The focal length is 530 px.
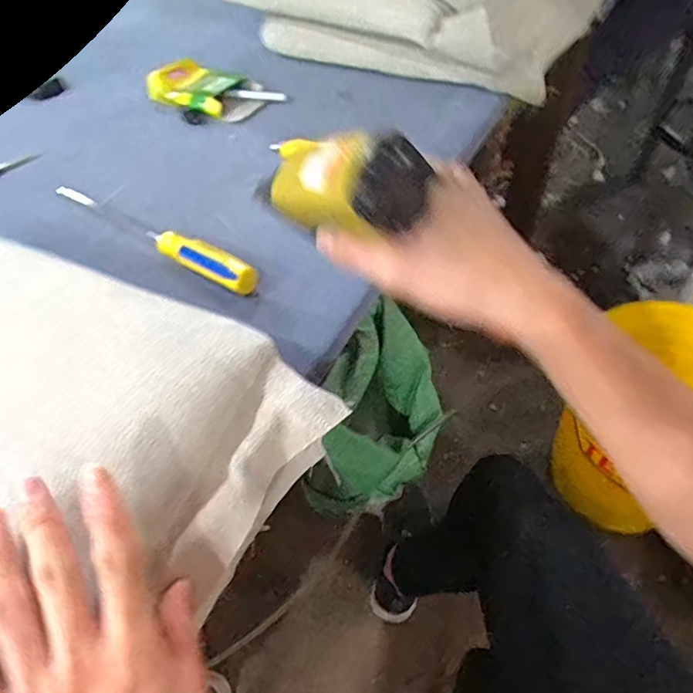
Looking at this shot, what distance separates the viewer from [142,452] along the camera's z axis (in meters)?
0.32

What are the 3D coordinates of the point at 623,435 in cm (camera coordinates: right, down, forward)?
(16.4, 5.3, 31.5)

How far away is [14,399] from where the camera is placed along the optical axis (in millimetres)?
338

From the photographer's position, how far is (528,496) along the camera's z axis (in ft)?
2.96

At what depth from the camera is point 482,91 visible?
70.0 centimetres

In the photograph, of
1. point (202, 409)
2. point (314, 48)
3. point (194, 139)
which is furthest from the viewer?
point (314, 48)

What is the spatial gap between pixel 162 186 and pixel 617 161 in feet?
6.21

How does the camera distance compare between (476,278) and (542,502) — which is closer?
(476,278)

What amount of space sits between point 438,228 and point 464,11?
51.0 cm

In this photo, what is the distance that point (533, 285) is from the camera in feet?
0.96

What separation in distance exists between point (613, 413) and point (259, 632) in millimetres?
868

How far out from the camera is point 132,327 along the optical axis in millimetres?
372

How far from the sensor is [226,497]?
341 millimetres

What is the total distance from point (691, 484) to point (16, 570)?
0.37m

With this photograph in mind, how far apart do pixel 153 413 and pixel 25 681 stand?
14.5cm

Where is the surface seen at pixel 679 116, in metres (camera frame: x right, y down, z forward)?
(1.041, -0.720, 1.668)

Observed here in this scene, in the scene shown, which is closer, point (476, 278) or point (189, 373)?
point (476, 278)

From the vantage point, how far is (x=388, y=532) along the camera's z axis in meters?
1.00

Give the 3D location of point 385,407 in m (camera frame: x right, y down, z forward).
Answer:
(0.051, 0.080, 0.702)

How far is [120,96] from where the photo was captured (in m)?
0.74

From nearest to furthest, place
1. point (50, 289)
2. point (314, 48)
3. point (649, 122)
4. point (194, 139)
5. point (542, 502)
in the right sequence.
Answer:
point (50, 289), point (194, 139), point (314, 48), point (542, 502), point (649, 122)

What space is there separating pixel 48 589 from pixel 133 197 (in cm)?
45.6
